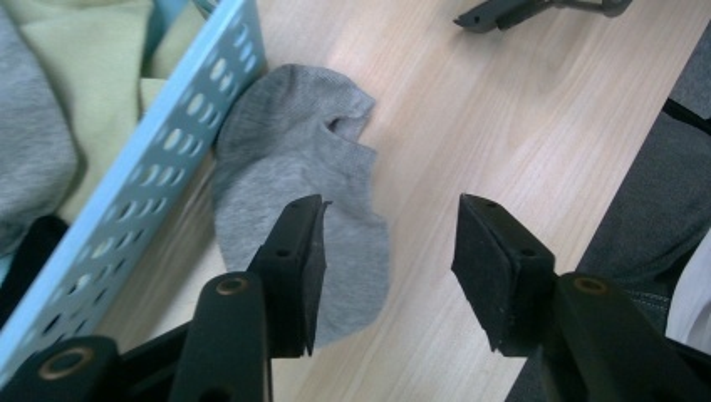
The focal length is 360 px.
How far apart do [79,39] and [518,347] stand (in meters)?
0.202

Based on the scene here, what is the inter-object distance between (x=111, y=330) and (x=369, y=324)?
12.8cm

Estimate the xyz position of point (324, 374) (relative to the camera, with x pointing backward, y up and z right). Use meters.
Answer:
(-0.190, -0.092, -0.015)

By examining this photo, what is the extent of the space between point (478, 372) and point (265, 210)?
149 mm

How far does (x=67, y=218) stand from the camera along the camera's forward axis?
0.537 ft

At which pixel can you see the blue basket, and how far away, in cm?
(158, 158), 12.6 cm

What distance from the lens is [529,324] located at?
74mm

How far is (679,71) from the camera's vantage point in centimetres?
22.0

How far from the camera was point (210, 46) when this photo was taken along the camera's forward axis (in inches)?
3.99

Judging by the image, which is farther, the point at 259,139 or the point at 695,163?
the point at 695,163

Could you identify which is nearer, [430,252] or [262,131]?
[262,131]

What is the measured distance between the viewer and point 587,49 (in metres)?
0.210

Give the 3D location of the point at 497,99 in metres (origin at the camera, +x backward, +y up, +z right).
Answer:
(-0.202, 0.056, 0.080)

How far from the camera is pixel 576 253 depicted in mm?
211

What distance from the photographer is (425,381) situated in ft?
0.651

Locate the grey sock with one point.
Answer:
[294,168]

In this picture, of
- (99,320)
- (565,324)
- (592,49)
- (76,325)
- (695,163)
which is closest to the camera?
(565,324)

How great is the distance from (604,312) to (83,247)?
0.122 metres

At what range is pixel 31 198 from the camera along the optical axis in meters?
0.148
